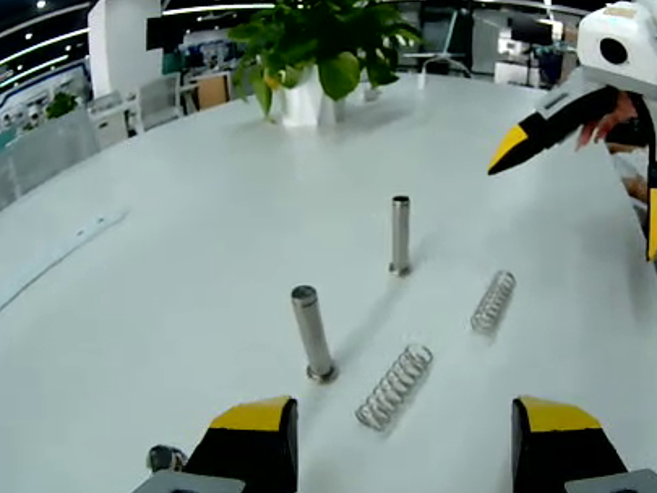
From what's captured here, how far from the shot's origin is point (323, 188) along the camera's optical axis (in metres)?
0.385

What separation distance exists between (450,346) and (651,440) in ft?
0.445

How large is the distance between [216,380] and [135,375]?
0.203 feet

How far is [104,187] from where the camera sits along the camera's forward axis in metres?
0.516

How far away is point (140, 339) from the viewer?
0.212m

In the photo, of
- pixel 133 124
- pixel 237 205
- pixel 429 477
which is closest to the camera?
pixel 429 477

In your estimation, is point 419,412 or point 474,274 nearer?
point 419,412

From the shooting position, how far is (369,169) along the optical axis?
0.429 m

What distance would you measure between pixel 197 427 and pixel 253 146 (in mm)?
499

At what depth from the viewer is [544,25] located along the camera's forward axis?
11.688 ft

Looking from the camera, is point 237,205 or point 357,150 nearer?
point 237,205

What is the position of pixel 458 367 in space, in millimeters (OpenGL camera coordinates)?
(69, -67, -170)

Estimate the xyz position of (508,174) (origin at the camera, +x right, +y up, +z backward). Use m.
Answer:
(0.228, 0.096, -0.391)

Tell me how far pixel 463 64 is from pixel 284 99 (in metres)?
1.387

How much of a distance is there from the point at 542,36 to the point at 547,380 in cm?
557.5

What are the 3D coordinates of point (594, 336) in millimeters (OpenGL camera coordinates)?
(167, -59, -165)

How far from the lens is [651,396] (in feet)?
0.382

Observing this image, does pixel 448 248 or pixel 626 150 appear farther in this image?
pixel 626 150

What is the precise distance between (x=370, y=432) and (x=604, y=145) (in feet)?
2.421

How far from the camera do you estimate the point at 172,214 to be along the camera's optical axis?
37.3 centimetres

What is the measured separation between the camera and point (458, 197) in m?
0.343

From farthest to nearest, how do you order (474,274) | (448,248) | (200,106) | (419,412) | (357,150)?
(200,106) > (357,150) > (448,248) > (474,274) > (419,412)

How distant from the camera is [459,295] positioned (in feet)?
0.714
